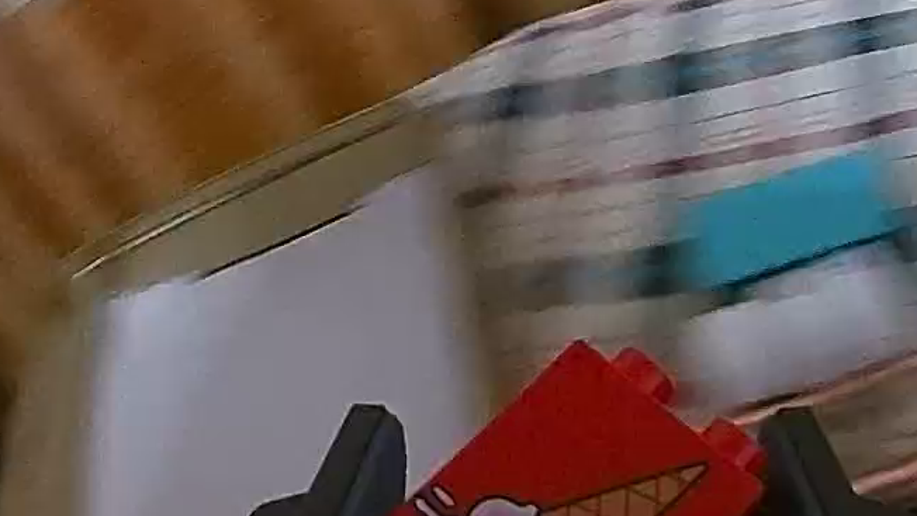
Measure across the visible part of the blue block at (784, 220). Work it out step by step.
Physical span: about 6.5 cm
Endpoints: (688, 251), (883, 190)
Span in the image = sqrt((883 - 688)^2 + (251 - 190)^2) = 204 px
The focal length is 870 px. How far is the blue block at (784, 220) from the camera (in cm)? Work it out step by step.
Distance from the camera = focal length * physical span / span in the image = 870 * 6.5 / 204 = 27.7 cm
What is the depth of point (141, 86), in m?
0.642
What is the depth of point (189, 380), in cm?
33.3
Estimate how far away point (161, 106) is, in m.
0.660
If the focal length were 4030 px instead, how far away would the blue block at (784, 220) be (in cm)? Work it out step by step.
Distance from the camera = focal length * physical span / span in the image = 4030 * 6.5 / 204 = 128.4 cm
